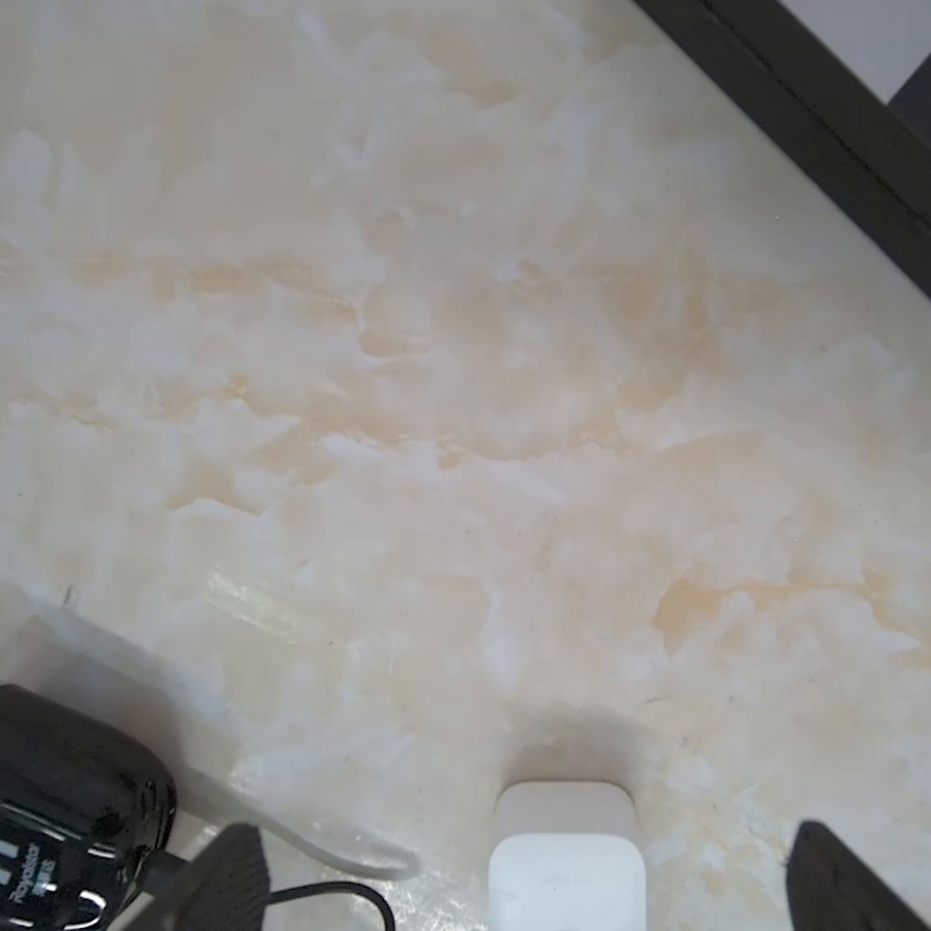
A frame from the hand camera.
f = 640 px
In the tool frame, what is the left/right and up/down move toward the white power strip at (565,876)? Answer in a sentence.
Move the gripper 9 millimetres to the right and 61 millimetres down.
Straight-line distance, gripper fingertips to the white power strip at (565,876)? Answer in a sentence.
Distance is 73 millimetres.
